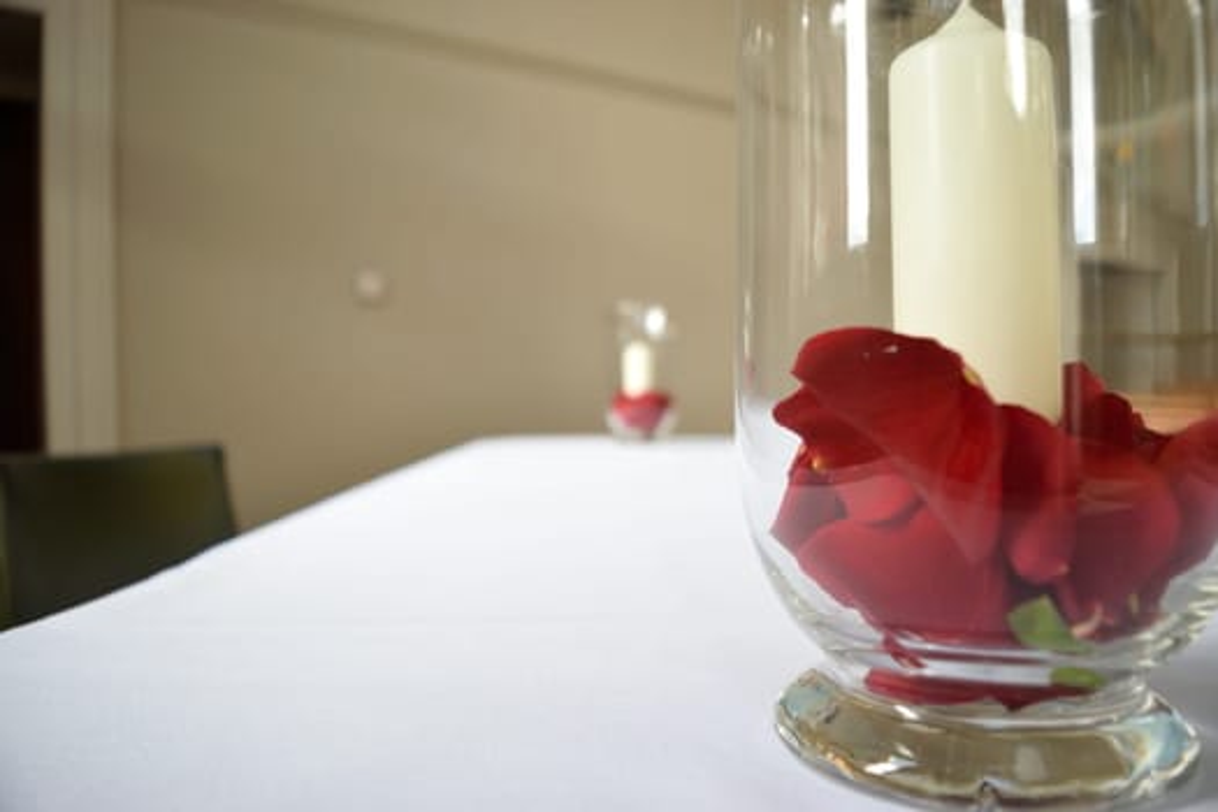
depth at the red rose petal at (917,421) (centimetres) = 23.9
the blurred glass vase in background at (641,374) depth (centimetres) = 161.4
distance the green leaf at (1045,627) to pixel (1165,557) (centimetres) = 4.2
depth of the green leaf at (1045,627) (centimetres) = 23.2
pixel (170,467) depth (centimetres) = 123.4
